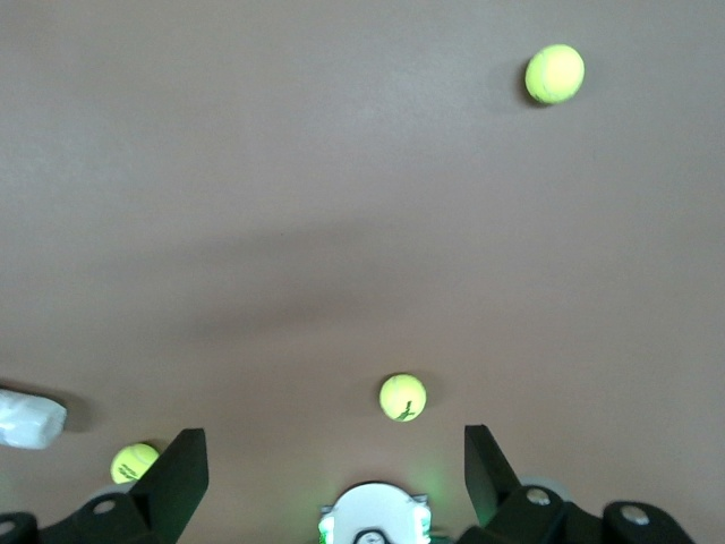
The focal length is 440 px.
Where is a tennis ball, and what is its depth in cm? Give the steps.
Position in the image: (555, 70)
Edge pixels: (535, 54), (573, 93)
Size in pixels = sqrt((573 - 535)^2 + (93 - 54)^2) = 54 px
Physical size: about 6.6 cm
Depth = focal length * physical size / size in pixels = 440 * 6.6 / 54 = 53.8 cm
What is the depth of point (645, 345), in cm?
66.8
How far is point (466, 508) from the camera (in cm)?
75.6
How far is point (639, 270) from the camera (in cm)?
63.5
